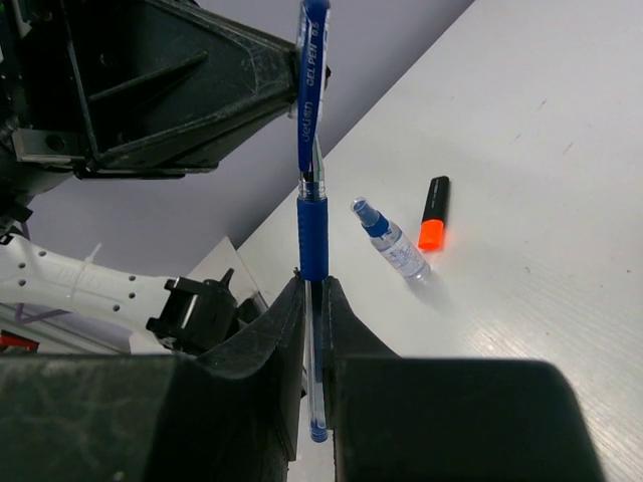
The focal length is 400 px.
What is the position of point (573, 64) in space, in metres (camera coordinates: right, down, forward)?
(0.303, -0.217, 0.487)

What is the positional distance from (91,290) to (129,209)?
26.7 cm

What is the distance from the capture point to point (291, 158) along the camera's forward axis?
732 mm

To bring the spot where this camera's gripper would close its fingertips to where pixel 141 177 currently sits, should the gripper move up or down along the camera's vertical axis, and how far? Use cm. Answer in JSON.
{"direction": "up", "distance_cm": 4.5}

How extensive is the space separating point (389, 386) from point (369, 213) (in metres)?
0.34

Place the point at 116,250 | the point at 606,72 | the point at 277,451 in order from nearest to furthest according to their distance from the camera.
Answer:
1. the point at 277,451
2. the point at 606,72
3. the point at 116,250

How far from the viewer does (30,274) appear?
40.2 cm

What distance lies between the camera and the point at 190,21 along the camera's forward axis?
0.413 ft

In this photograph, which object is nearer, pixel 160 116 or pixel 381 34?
pixel 160 116

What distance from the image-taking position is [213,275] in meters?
0.69

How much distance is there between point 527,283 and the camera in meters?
0.36

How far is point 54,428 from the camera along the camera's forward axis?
3.0 cm

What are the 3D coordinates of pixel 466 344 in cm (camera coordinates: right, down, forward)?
(12.7, 9.9, 36.6)

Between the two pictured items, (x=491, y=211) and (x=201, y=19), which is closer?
(x=201, y=19)

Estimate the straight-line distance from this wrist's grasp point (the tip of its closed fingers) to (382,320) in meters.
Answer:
0.30

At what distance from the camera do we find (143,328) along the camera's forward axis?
406 mm

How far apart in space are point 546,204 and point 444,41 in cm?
43.7

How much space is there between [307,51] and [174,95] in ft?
0.18

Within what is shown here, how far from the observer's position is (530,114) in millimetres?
480

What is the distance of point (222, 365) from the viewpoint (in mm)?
71

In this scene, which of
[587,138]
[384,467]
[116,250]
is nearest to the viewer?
[384,467]

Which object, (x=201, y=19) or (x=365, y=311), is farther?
(x=365, y=311)

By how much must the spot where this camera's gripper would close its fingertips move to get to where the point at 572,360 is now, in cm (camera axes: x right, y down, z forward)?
(19.7, 7.8, 15.9)

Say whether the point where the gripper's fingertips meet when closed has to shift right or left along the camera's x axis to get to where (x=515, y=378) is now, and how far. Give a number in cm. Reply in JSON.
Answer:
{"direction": "right", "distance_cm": 2.1}

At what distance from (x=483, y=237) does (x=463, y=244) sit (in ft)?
0.07

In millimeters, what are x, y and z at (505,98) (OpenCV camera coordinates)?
(234, -185, 521)

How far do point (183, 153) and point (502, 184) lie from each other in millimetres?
387
